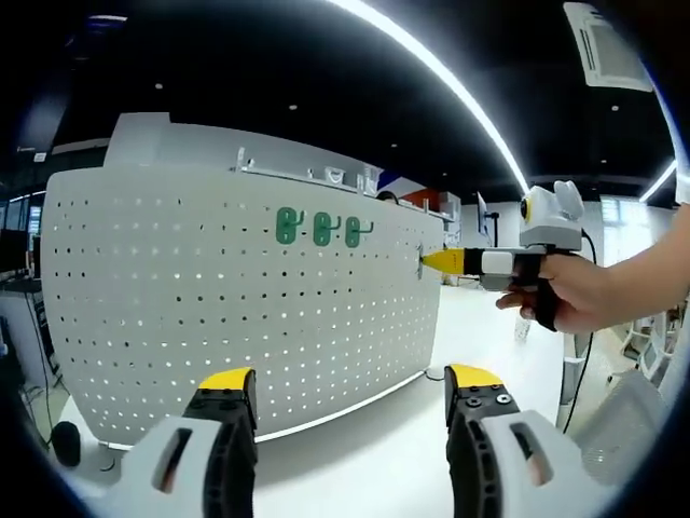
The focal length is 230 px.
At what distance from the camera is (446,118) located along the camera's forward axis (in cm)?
231.0

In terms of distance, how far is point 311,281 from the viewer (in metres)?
0.293

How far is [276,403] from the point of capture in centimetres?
26.9

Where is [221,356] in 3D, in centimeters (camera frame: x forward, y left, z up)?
(22.4, 15.0, -11.0)

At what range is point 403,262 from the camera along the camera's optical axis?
1.333ft

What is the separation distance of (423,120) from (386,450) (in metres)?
3.182

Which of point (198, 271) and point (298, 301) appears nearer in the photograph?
point (198, 271)

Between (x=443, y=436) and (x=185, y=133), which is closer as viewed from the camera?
(x=443, y=436)

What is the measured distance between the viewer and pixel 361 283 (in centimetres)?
34.6

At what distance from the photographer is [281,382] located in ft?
0.899

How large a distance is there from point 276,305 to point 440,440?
0.328 m

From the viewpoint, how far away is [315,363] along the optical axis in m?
0.305

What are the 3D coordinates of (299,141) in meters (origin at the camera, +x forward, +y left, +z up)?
(2.872, 0.697, 1.730)

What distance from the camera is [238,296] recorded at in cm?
23.6

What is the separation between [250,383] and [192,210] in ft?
0.631

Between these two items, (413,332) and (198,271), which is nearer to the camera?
(198,271)

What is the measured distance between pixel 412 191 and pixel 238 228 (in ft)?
15.420

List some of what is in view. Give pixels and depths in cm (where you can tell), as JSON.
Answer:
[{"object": "white desk", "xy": [367, 453], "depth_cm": 24.7}, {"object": "long bright ceiling light strip", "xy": [440, 71]}]
